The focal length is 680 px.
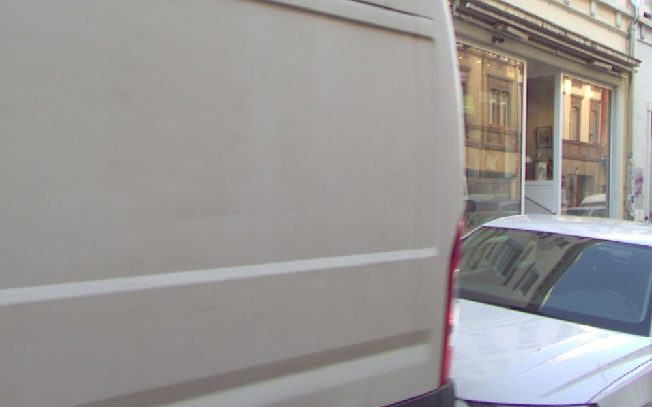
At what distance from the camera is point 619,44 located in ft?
43.7

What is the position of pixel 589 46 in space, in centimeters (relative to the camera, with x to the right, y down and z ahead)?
(430, -251, 1174)

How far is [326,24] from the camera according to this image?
199 centimetres

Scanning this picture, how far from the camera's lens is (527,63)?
11014mm

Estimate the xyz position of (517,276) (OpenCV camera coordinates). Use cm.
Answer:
(111, 41, 411)

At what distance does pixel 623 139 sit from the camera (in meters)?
13.6

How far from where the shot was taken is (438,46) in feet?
7.22

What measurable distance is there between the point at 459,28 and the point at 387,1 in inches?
28.6

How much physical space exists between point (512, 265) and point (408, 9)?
254cm

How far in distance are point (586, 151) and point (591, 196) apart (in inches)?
39.0

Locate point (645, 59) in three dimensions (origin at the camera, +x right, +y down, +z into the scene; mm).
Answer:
(6291, -2758, 14280)

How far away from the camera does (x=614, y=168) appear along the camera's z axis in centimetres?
1347

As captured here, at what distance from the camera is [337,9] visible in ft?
5.47

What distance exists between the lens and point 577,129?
14439 mm

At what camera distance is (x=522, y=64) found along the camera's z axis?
1099 cm
